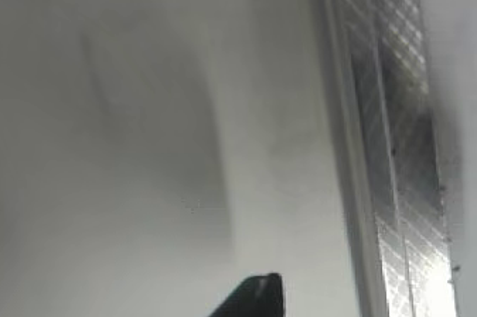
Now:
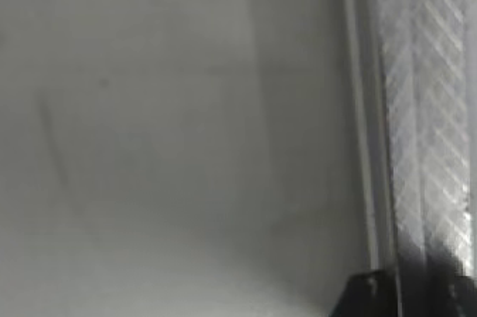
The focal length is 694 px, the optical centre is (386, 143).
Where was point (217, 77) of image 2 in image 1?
[229, 20]
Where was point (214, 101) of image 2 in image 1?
[227, 40]
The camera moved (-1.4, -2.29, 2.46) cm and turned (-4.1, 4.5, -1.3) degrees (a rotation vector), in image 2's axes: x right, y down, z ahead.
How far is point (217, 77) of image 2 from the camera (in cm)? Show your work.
In image 1: (229, 20)
Lens distortion: small
With the camera's turn undone = (229, 20) rotated by (4.1, -4.5, 1.3) degrees = (171, -40)
Disparity in y = -40 - 77 = -117 px
Pixels from centre = -40 - 143 = -183 px
Depth = (focal length × move down - pixels from centre × move ahead) / disparity = (694 × (-2.29) - (-183) × 2.46) / (-117) = (-1589.26 - (-450.18)) / (-117) = -1139.08 / (-117) = 9.7 cm
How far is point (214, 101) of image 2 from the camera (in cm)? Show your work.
In image 1: (227, 40)
Lens distortion: small
With the camera's turn undone = (227, 40) rotated by (4.1, -4.5, 1.3) degrees = (169, -19)
Disparity in y = -19 - 101 = -120 px
Pixels from centre = -19 - 143 = -162 px
Depth = (focal length × move down - pixels from centre × move ahead) / disparity = (694 × (-2.29) - (-162) × 2.46) / (-120) = (-1589.26 - (-398.52)) / (-120) = -1190.74 / (-120) = 9.9 cm
